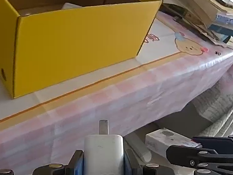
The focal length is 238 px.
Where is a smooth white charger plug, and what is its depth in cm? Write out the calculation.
Position in the image: (103, 160)
Edge pixels: (84, 153), (123, 153)
Span in pixels = 123 - 84 = 39 px
True span ≈ 2.3 cm
Distance from the camera = focal length × true span / span in pixels = 238 × 2.3 / 39 = 14.0 cm
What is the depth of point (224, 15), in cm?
53.2
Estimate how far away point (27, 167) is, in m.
0.30
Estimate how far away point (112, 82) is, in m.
0.36
